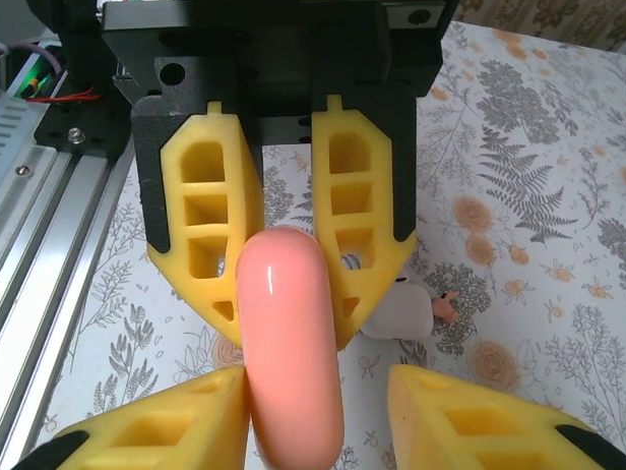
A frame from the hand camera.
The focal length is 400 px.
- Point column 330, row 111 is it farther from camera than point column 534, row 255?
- no
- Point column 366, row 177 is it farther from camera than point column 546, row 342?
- no
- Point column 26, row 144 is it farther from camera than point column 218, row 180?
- yes
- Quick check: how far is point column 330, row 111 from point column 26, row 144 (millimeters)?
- 352 mm
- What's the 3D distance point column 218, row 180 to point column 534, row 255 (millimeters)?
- 355 mm
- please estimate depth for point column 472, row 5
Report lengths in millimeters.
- 632 mm
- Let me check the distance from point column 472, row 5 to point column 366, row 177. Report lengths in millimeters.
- 685 mm
